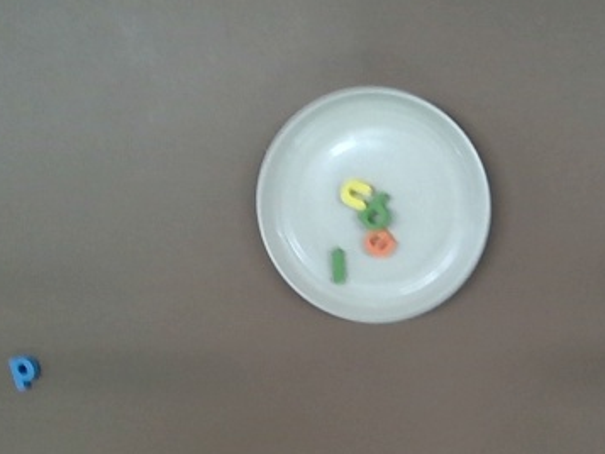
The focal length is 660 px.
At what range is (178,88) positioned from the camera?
1.992 ft

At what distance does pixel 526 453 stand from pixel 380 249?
0.241 meters

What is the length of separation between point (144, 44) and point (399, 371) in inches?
14.49

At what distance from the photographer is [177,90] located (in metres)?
0.608

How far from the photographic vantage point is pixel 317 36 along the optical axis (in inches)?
22.54

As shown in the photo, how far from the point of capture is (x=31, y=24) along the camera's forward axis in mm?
629

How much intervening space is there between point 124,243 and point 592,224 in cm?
42.7

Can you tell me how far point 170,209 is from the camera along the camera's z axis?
62.8 centimetres

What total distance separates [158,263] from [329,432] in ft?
0.758

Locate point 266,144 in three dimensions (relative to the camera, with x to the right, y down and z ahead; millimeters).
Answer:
(-30, -71, 597)

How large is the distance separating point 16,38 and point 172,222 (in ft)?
0.683

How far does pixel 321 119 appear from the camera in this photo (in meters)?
0.567

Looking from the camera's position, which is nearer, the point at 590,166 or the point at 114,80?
the point at 590,166

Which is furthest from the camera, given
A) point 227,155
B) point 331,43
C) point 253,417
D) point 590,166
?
point 253,417

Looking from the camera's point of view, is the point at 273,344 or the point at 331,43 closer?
the point at 331,43

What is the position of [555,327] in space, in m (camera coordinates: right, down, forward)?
(0.227, 0.090, 0.562)

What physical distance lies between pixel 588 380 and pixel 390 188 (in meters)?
0.252

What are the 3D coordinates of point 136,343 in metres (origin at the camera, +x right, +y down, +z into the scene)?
(-0.162, 0.115, 0.660)

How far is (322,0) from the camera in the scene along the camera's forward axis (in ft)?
1.859

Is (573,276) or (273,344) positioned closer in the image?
(573,276)

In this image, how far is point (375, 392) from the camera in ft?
2.008

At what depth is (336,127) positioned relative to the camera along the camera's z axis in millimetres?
572

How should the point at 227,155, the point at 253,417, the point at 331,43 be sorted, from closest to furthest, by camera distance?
the point at 331,43, the point at 227,155, the point at 253,417
